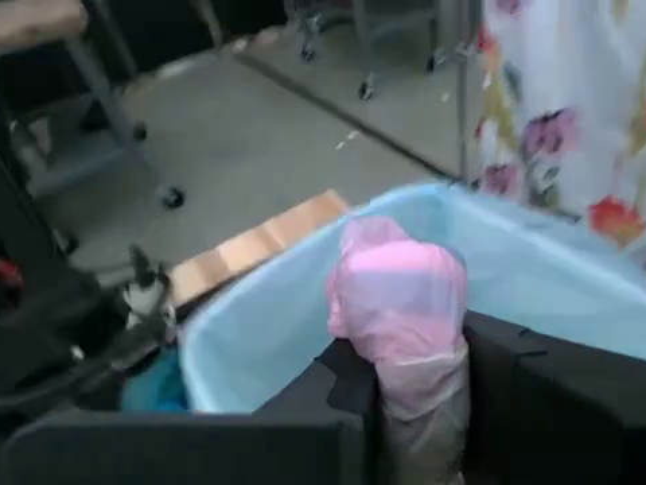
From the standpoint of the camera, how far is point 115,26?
3891 millimetres

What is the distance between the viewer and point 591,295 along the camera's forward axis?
0.198 metres

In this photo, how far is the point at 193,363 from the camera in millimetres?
212

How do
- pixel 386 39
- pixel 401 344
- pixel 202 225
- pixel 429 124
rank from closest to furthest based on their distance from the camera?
1. pixel 401 344
2. pixel 202 225
3. pixel 429 124
4. pixel 386 39

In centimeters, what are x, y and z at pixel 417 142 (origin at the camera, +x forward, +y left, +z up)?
(249.1, -55.3, 58.1)

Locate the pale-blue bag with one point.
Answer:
(561, 291)

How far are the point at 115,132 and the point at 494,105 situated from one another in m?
1.933

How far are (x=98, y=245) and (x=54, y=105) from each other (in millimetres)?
1214

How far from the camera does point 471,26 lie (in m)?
1.462

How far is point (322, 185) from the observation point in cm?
235.3

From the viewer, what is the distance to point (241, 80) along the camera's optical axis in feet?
12.670

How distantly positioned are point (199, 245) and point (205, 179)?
62.9 cm

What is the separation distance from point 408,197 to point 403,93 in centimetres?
295.7

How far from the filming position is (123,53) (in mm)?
4004

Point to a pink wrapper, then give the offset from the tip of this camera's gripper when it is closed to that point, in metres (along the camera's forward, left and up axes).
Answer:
(396, 303), offset (-0.028, 0.007, 0.008)

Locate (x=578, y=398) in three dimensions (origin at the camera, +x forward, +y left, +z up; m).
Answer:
(0.048, -0.030, -0.018)

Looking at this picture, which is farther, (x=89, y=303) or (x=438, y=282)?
(x=89, y=303)

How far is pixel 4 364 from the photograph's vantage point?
27.9cm

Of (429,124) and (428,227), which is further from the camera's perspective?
(429,124)
